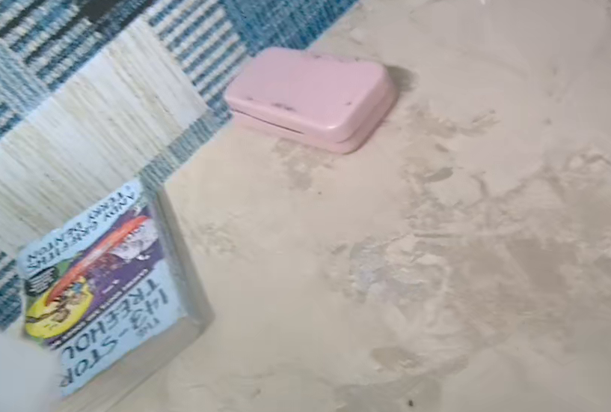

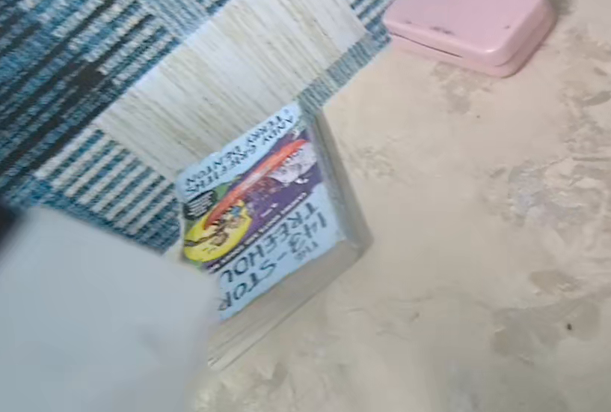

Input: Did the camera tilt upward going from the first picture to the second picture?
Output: no
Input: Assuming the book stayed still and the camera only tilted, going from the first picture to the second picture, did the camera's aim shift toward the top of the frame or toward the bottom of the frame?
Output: toward the bottom of the frame
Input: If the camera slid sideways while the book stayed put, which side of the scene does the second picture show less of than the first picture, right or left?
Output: right
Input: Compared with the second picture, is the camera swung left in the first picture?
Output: no
